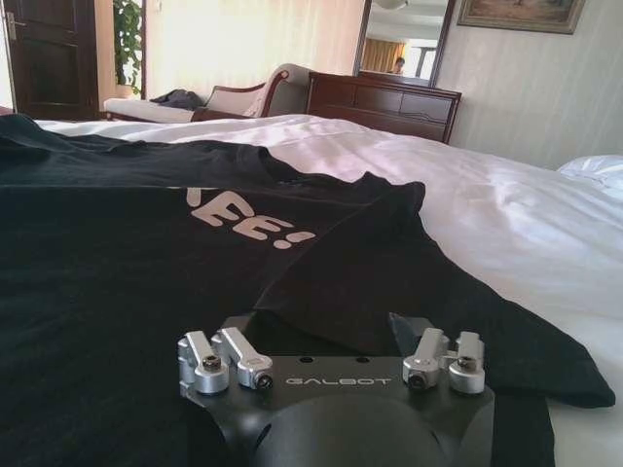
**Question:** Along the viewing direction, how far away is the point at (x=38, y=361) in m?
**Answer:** The point at (x=38, y=361) sits about 0.15 m away.

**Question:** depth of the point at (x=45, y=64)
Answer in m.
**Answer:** Roughly 3.92 m from the viewpoint.

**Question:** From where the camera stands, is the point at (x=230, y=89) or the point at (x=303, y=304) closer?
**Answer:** It's the point at (x=303, y=304).

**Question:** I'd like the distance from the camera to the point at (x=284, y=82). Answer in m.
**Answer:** Estimated at 2.85 m.

